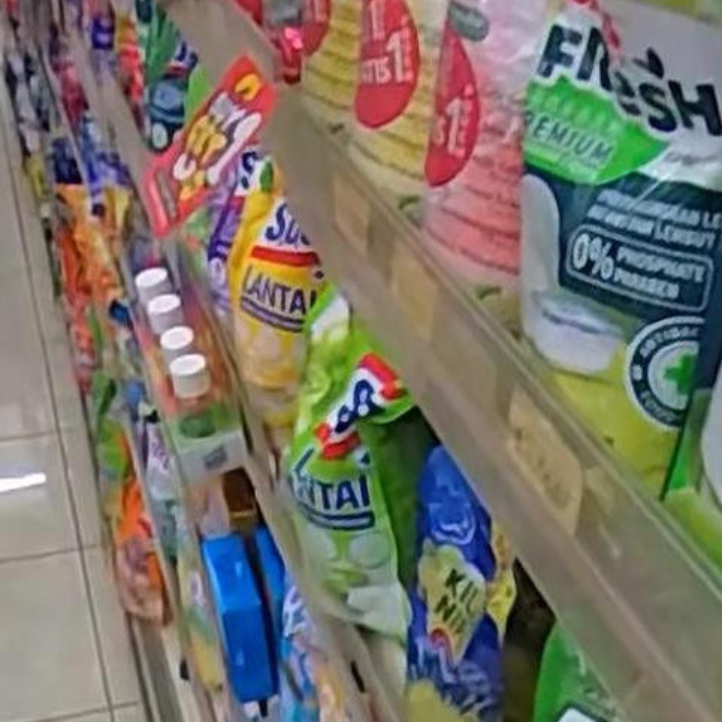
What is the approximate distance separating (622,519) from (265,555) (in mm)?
661

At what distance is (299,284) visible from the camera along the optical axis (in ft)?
2.718

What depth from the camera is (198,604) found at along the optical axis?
4.436 ft

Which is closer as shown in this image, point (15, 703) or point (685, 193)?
point (685, 193)

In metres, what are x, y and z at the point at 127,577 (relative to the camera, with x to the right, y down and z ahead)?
(-0.391, 0.362, 1.977)

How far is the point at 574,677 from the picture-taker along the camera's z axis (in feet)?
1.558

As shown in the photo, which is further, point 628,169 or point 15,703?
point 15,703

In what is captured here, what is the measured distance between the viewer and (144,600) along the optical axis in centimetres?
198.3

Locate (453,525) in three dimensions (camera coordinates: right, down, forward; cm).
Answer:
(4.5, 8.0, 57.6)

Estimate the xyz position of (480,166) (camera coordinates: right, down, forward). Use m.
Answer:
(0.047, -0.077, 0.457)

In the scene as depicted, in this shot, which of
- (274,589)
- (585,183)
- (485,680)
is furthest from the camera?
(274,589)

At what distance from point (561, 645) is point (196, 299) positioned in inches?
24.92

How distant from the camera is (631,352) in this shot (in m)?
0.368

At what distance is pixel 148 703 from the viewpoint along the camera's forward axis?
2.015 m

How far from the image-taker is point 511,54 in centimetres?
43.6

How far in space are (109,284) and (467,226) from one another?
1721 mm

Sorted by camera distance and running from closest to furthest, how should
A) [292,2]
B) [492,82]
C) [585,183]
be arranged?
[585,183]
[492,82]
[292,2]

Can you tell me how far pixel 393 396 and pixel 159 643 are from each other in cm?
152.7

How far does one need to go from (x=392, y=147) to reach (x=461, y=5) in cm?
11.5

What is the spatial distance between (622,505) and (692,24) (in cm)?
14.2

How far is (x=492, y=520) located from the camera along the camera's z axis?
54.7 centimetres

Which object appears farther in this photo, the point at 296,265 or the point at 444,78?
the point at 296,265

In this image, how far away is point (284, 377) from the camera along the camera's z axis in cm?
86.2
